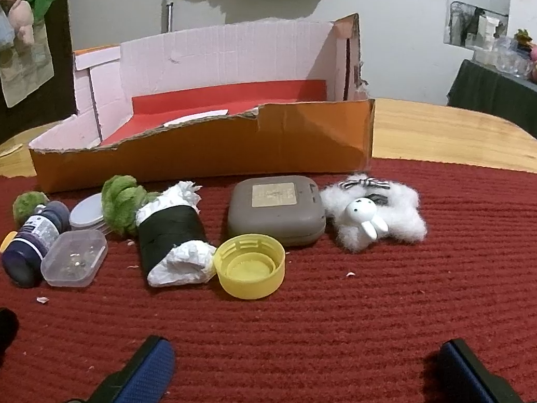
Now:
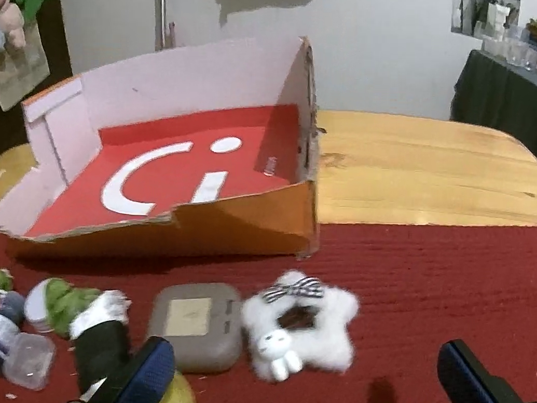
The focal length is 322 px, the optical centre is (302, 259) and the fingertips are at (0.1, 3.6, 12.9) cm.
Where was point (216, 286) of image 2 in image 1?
[294, 177]
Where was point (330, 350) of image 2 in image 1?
[408, 220]
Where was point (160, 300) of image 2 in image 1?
[238, 189]
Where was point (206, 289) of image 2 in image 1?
[284, 178]
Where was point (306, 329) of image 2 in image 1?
[383, 206]
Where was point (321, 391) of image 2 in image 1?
[402, 258]
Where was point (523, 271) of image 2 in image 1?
out of view
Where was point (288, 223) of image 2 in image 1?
[351, 135]
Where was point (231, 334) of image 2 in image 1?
[319, 207]
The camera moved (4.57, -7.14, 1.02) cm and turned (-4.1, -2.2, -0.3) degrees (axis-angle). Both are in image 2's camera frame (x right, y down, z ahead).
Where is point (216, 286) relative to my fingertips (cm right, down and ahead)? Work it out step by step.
In image 1: (294, 177)
Lens distortion: small
With the camera's turn undone = (294, 177) rotated by (4.1, 2.2, 0.3) degrees = (307, 152)
Shift in y = 152 - 286 = -134 px
Pixels from centre = 152 - 259 = -107 px
Depth = (focal length · move down - pixels from centre · move ahead) / shift = (322 · (-7.14) - (-107) · 1.02) / (-134) = (-2299.08 - (-109.14)) / (-134) = -2189.94 / (-134) = 16.3 cm
Right of the camera ≈ -4.5 cm
Down from the camera ≈ 1.4 cm
Offset = (right, down, depth) - fingertips = (-4.5, 1.4, 16.3) - (0.1, 3.6, 12.9) = (-4.6, -2.2, 3.4) cm
Between the fingers? no
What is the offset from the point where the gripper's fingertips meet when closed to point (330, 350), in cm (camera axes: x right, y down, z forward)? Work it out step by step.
In image 1: (408, 220)
Lens distortion: small
With the camera's turn undone = (408, 220) rotated by (4.1, 2.2, 0.3) degrees = (423, 196)
Shift in y = 196 - 350 = -154 px
Pixels from centre = 196 - 259 = -63 px
Depth = (focal length · move down - pixels from centre · move ahead) / shift = (322 · (-7.14) - (-63) · 1.02) / (-154) = (-2299.08 - (-64.26)) / (-154) = -2234.82 / (-154) = 14.5 cm
Right of the camera = (x - centre x) · depth / focal length = (330 - 302) · 14.5 / 322 = 1.3 cm
Down from the camera = (y - centre y) · depth / focal length = (350 - 259) · 14.5 / 322 = 4.1 cm
Offset = (right, down, depth) - fingertips = (1.3, 4.1, 14.5) - (0.1, 3.6, 12.9) = (1.2, 0.5, 1.6) cm
Between the fingers? maybe
